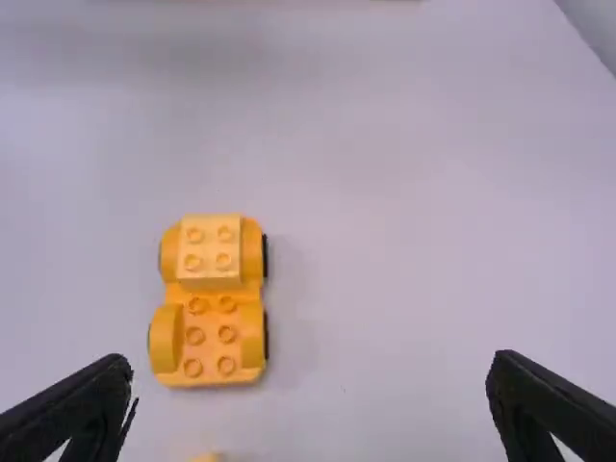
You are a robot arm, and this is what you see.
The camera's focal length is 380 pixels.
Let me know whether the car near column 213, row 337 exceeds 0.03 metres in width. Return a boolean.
True
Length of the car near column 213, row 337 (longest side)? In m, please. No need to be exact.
Approximately 0.09 metres
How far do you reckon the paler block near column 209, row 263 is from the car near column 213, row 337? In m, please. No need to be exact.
Approximately 0.04 metres
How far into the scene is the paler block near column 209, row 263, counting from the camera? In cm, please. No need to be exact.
Approximately 19 centimetres
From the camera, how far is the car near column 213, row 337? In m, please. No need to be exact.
Approximately 0.19 metres
